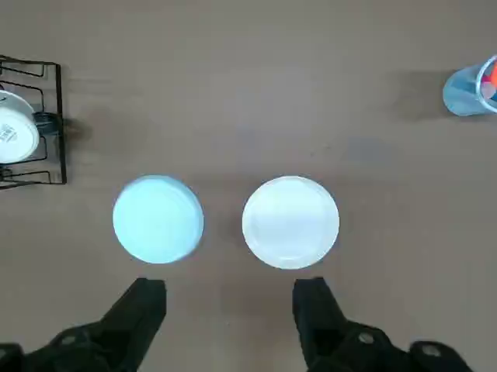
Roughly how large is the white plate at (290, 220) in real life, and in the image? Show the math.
Physical size ≈ 18.5 cm
Edges: (242, 222), (338, 222)
Size in pixels = 338 − 242 = 96 px
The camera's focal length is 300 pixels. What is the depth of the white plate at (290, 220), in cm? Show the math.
Distance from the camera = focal length × physical size ÷ size in pixels = 300 × 18.5 ÷ 96 = 57.8 cm
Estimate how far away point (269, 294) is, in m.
0.621
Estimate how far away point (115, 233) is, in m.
0.610
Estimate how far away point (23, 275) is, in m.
0.633
